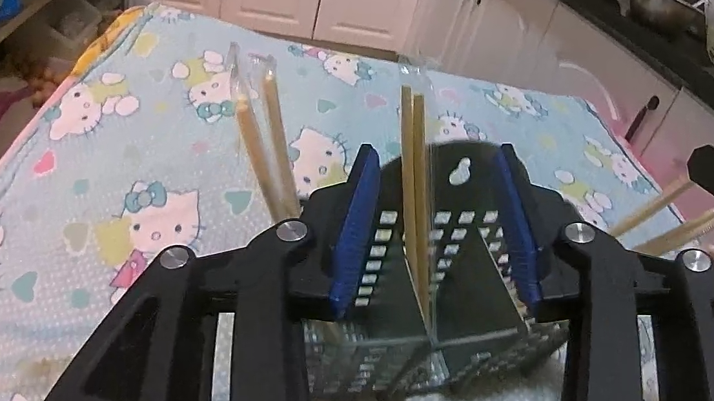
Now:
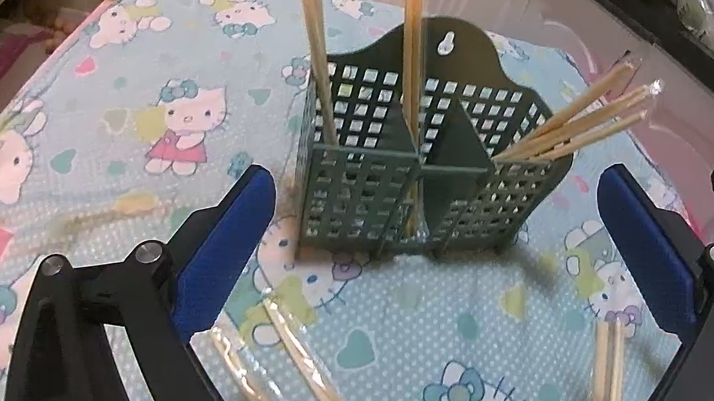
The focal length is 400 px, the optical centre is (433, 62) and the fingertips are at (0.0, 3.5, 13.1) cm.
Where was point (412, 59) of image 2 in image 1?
[414, 200]
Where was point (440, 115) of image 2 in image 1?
[454, 246]
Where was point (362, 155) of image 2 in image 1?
[356, 343]
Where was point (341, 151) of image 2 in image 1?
[334, 342]
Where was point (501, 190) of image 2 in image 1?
[533, 337]
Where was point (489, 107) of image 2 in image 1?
[515, 228]
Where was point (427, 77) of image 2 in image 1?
[436, 211]
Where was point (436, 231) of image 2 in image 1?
[454, 373]
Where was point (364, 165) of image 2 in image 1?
[360, 349]
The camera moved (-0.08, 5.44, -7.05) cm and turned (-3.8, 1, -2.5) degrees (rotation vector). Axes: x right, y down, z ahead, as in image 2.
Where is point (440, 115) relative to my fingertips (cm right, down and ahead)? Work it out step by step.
Same point in image 1: (454, 246)
Lens distortion: too large to triangulate
Estimated depth ≈ 29.6 cm
Right of the camera = (x − centre x) × depth / focal length = (440 − 433) × 29.6 / 400 = 0.5 cm
Down from the camera = (y − centre y) × depth / focal length = (115 − 62) × 29.6 / 400 = 3.9 cm
Offset = (right, down, depth) − fingertips = (0.5, 3.9, 29.6) − (0.0, 3.5, 13.1) = (0.5, 0.4, 16.5) cm
Between the fingers? no
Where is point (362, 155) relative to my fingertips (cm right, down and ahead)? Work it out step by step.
Same point in image 1: (356, 343)
Lens distortion: too large to triangulate
Estimated depth ≈ 20.5 cm
Right of the camera ≈ -3.8 cm
Down from the camera ≈ 4.9 cm
Offset = (right, down, depth) − fingertips = (-3.8, 4.9, 20.5) − (0.0, 3.5, 13.1) = (-3.8, 1.4, 7.4) cm
Between the fingers? no
